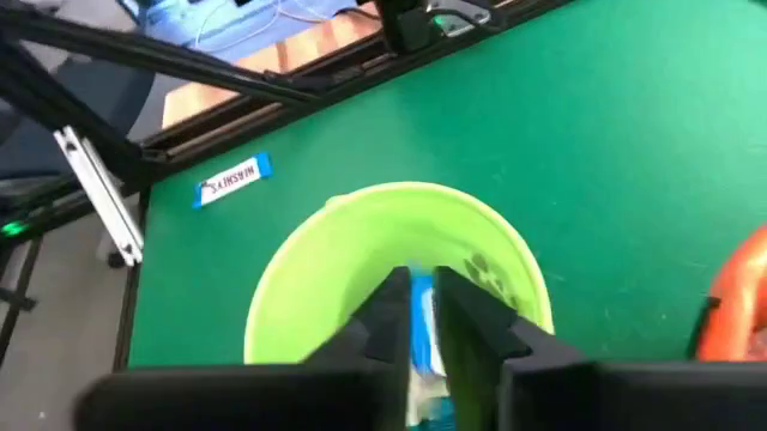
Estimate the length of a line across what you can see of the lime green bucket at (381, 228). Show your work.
True size ≈ 14.2 cm
Opposite edges: (259, 282), (528, 251)
Size in the image = √((528 - 259)² + (282 - 251)²) = 271 px
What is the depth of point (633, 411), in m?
0.04
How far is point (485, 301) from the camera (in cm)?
8.2
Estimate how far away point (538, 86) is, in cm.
38.0
